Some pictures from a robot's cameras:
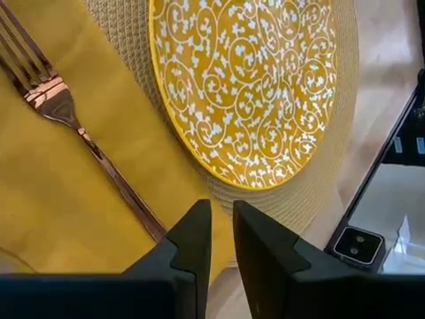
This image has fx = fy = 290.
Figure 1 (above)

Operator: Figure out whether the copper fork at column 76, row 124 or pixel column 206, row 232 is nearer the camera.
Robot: Pixel column 206, row 232 and the copper fork at column 76, row 124 differ in depth, and the closer of them is pixel column 206, row 232.
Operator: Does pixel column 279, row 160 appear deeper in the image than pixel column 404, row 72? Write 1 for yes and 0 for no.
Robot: 0
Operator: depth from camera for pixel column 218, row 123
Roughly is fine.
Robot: Seen from the camera, pixel column 218, row 123 lies at a depth of 21 centimeters.
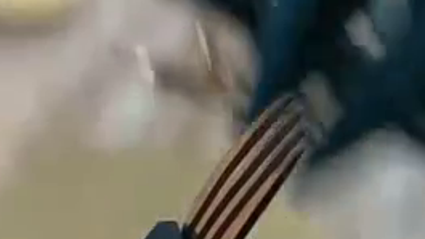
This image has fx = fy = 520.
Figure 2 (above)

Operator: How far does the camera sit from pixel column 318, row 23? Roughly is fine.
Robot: Pixel column 318, row 23 sits 17 centimeters from the camera.
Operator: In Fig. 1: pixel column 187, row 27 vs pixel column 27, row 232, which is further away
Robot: Checking pixel column 187, row 27 against pixel column 27, row 232, the farther from the camera turns out to be pixel column 187, row 27.
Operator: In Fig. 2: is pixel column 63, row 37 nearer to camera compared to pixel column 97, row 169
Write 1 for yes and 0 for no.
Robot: 0
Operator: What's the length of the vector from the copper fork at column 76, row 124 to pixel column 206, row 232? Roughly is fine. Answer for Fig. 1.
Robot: The copper fork at column 76, row 124 and pixel column 206, row 232 are 11 centimeters apart.
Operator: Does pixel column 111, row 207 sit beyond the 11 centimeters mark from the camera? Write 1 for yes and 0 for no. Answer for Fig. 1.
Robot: 1
